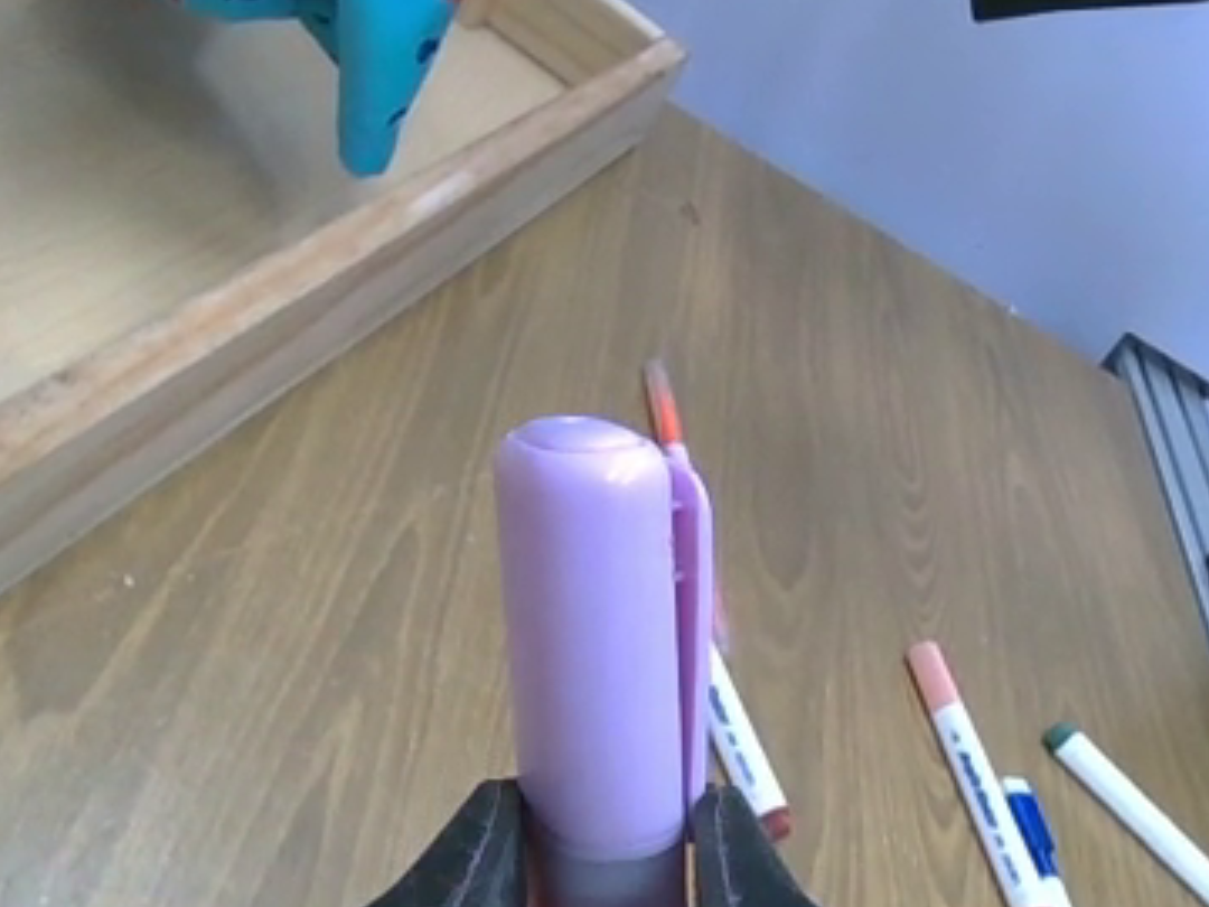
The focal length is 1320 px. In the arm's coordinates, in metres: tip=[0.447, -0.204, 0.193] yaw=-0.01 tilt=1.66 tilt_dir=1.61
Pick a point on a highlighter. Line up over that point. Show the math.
Highlighter: at (606, 697)
Where the gripper would land: (614, 810)
Error right in the picture ≈ -0.012 m
Error up in the picture ≈ -0.007 m (measured in the arm's xy plane; from this camera angle, the point appears above the landing spot)
Picture right, in the arm's axes = (cos(yaw), sin(yaw)) = (cos(-0.01), sin(-0.01)) = (1.000, -0.010)
Picture up, in the arm's axes = (-sin(yaw), cos(yaw)) = (0.010, 1.000)
Move = error right × picture right + error up × picture up = -0.012 × (1.000, -0.010) + (-0.007) × (0.010, 1.000) = (-0.012, -0.007) m
Goal = tip + move = (0.447, -0.204) + (-0.012, -0.007) = (0.435, -0.211) m
Distance to move = √((-0.012)² + (-0.007)²) = 0.014 m
Lined up to begin with (within 0.02 m)? 0.014 < 0.02, so yes
